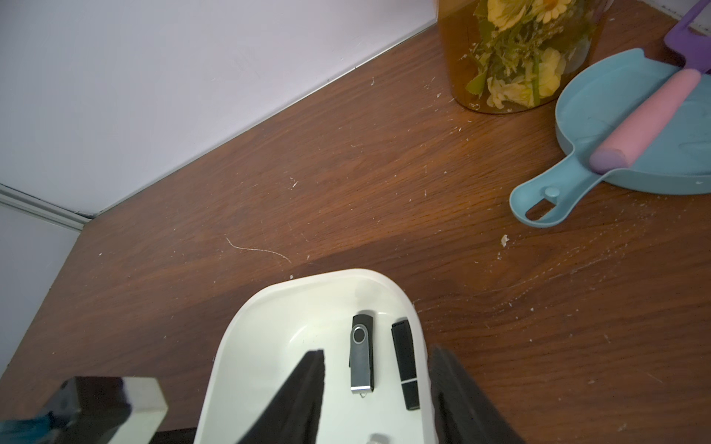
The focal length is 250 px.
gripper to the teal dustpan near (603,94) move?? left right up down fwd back right 22.1 centimetres, up 8.5 centimetres, forward 20.0 centimetres
